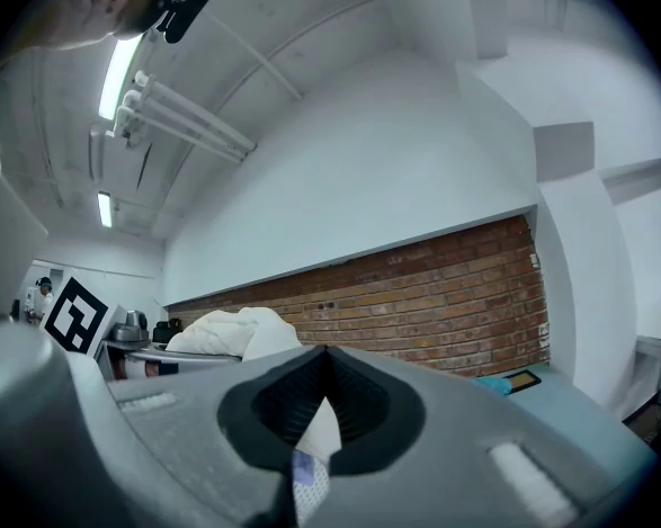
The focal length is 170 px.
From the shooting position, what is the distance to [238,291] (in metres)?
1.438

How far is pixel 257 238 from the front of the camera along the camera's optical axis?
117.5 centimetres

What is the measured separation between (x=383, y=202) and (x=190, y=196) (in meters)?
2.946

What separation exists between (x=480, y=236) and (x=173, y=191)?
11.550 ft

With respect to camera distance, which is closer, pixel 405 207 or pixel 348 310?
pixel 405 207

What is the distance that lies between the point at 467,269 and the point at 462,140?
1.978ft

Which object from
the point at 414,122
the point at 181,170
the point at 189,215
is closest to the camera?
the point at 414,122

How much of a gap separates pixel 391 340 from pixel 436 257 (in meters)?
0.450

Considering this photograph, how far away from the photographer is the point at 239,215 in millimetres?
1361

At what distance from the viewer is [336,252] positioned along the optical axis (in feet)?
2.741

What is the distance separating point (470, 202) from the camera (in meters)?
0.558

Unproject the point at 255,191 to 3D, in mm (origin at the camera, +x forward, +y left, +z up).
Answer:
(1287, 627, 603)

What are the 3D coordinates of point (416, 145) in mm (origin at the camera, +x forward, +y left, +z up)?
(687, -421, 574)

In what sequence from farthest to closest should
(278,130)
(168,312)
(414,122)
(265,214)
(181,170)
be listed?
1. (168,312)
2. (181,170)
3. (278,130)
4. (265,214)
5. (414,122)

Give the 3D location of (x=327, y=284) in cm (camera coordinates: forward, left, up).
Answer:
(99.3, 1.9, -11.9)

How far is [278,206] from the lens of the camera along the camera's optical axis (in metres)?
1.104

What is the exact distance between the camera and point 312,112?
1.098 meters

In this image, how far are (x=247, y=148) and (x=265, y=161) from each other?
40.5 cm

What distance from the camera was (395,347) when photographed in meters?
0.756

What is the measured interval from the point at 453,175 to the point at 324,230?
0.661 meters

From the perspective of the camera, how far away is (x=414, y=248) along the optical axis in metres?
0.778

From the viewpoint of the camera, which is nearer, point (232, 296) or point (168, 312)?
point (232, 296)

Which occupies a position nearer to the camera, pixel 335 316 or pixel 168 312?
pixel 335 316
